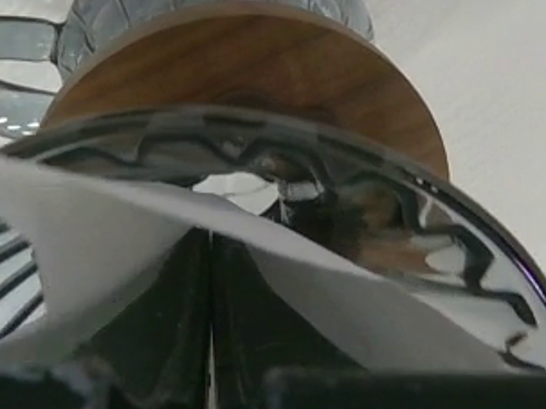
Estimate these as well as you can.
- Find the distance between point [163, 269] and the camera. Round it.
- The camera is 12 cm from point [163, 269].
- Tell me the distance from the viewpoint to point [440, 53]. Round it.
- That's 27 cm.
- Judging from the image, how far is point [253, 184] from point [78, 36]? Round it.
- It comes to 12 cm.
